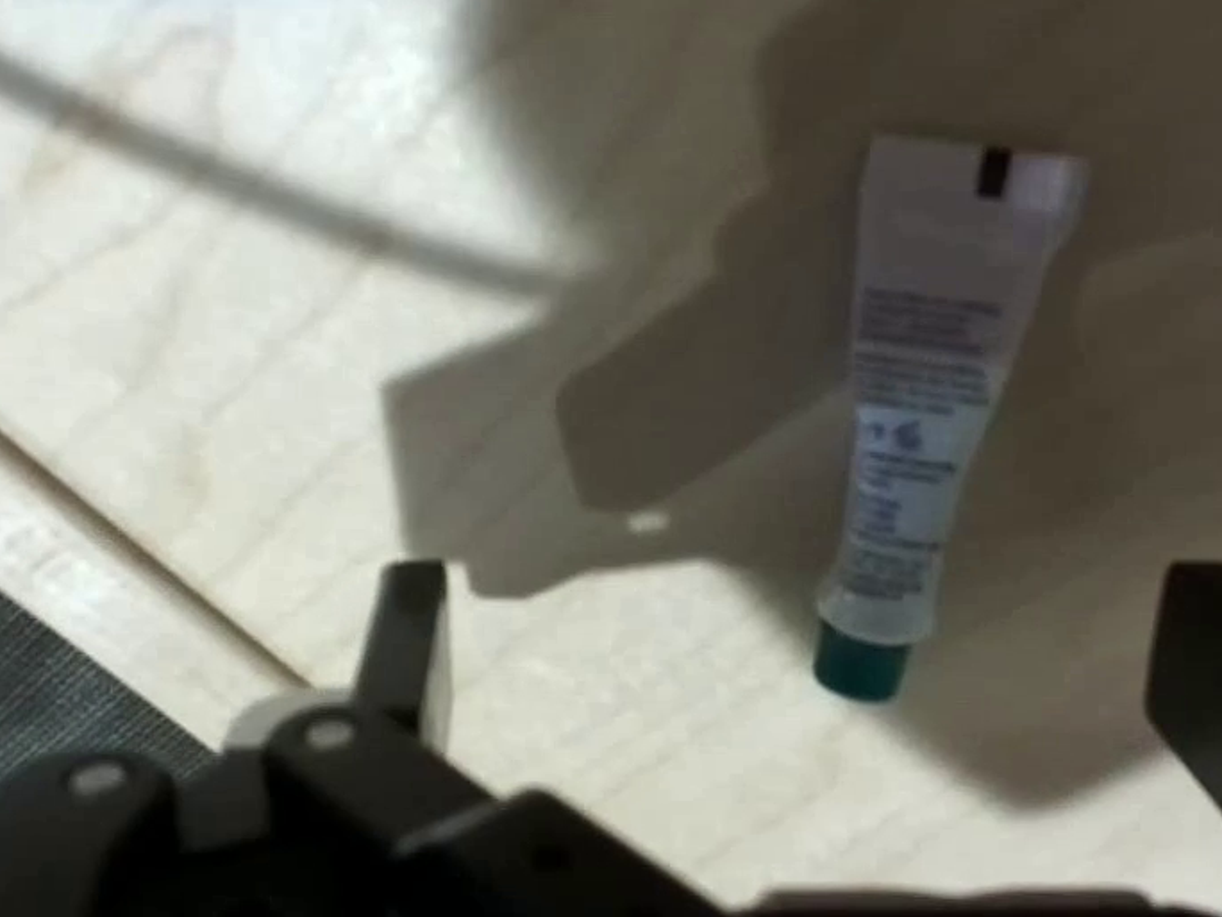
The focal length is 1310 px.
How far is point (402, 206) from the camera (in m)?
0.155
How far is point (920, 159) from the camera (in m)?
0.149
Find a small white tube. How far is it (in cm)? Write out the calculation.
Location: (963, 206)
Endpoints: (835, 691), (983, 148)
Span in pixels = √((983 − 835)² + (691 − 148)²) = 563 px
Real span ≈ 7.0 cm
Distance = focal length × real span ÷ span in pixels = 1310 × 7.0 ÷ 563 = 16.3 cm
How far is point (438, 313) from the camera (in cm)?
16.2
